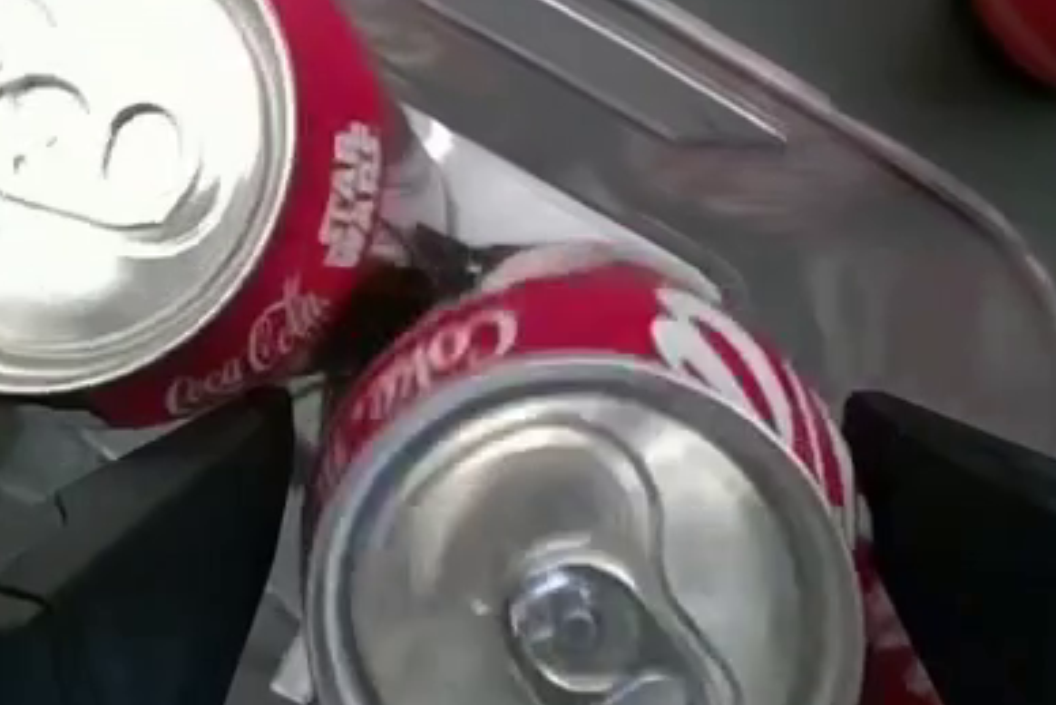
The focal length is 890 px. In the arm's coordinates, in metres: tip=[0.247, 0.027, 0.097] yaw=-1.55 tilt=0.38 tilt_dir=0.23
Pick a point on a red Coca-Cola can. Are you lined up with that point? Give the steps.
Red Coca-Cola can: pixel (50, 123)
Where the gripper would land: (573, 412)
Error right in the image ≈ -0.056 m
Error up in the image ≈ 0.032 m
Image right, in the arm's axes = (cos(yaw), sin(yaw)) = (cos(-1.55), sin(-1.55)) = (0.021, -1.000)
Image up, in the arm's axes = (-sin(yaw), cos(yaw)) = (1.000, 0.021)
Move = error right × image right + error up × image up = -0.056 × (0.021, -1.000) + 0.032 × (1.000, 0.021) = (0.031, 0.057) m
New position = tip + move = (0.247, 0.027) + (0.031, 0.057) = (0.278, 0.084) m
Distance to move = √(0.031² + 0.057²) = 0.065 m
Lined up (within 0.02 m)? 0.065 ≥ 0.02, so no
